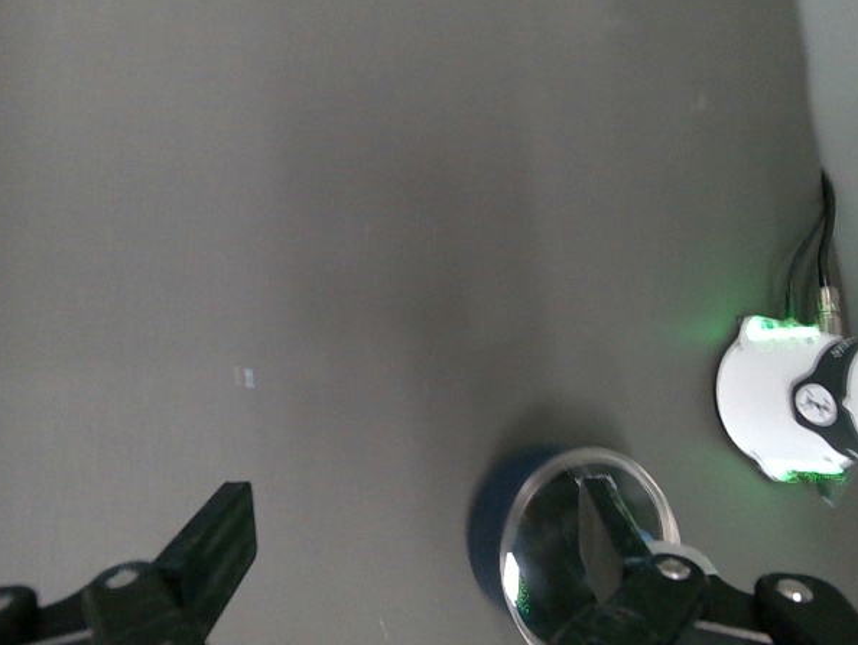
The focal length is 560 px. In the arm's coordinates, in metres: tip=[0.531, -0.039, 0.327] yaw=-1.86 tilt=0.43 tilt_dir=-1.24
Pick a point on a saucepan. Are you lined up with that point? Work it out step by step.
Saucepan: pixel (565, 531)
Going straight down, the gripper lands at: (306, 438)
Error right in the picture ~ 0.203 m
Error up in the picture ~ -0.079 m
Picture right, in the arm's axes = (cos(yaw), sin(yaw)) = (cos(-1.86), sin(-1.86)) = (-0.285, -0.958)
Picture up, in the arm's axes = (-sin(yaw), cos(yaw)) = (0.958, -0.285)
Move = error right * picture right + error up * picture up = 0.203 * (-0.285, -0.958) + (-0.079) * (0.958, -0.285) = (-0.134, -0.172) m
Target = tip + move = (0.531, -0.039) + (-0.134, -0.172) = (0.397, -0.211) m
Length of the move = sqrt((-0.134)**2 + (-0.172)**2) = 0.218 m
Lined up (within 0.02 m)? 0.218 >= 0.02, so no
